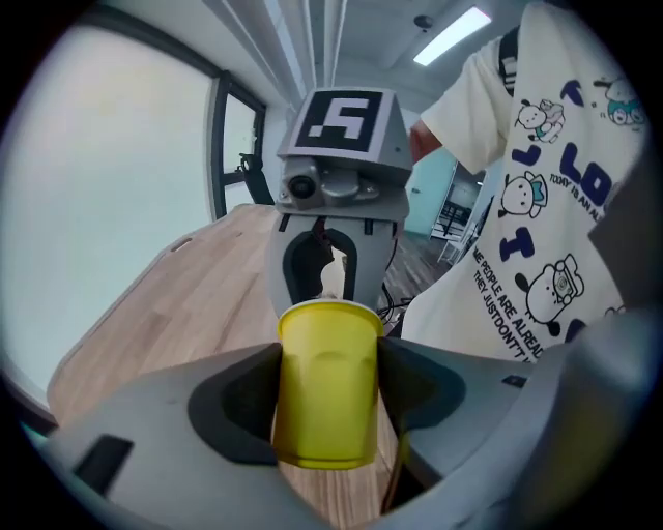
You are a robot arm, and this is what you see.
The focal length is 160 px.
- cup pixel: (326, 384)
